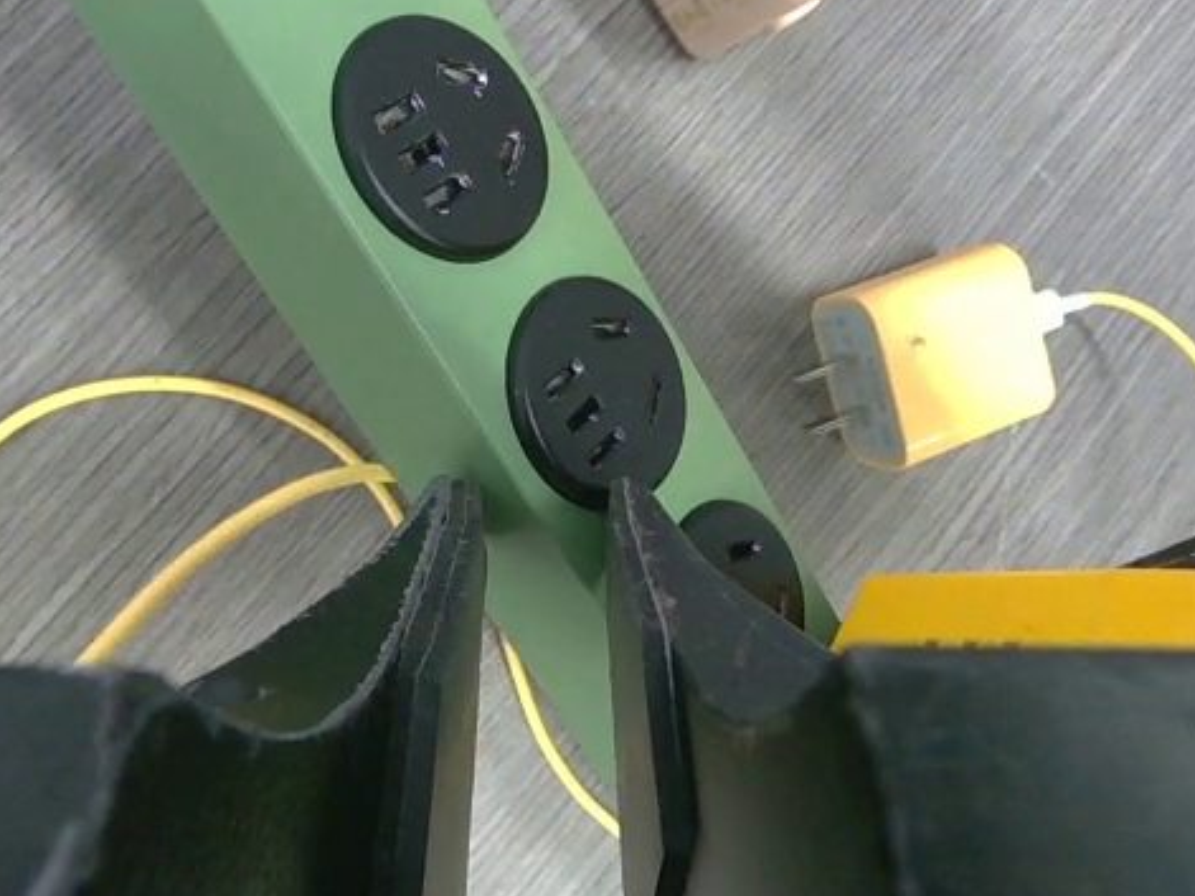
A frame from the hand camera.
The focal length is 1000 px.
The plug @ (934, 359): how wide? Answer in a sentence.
The width across the plug @ (934, 359) works out to 42 mm.
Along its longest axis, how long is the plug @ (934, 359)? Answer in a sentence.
Along its longest axis, the plug @ (934, 359) measures 60 mm.
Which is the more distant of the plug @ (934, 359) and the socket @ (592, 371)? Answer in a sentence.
When the plug @ (934, 359) and the socket @ (592, 371) are compared by camera distance, the farther is the plug.
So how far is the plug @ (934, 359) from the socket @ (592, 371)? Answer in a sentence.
The actual distance between the plug @ (934, 359) and the socket @ (592, 371) is close to 104 mm.
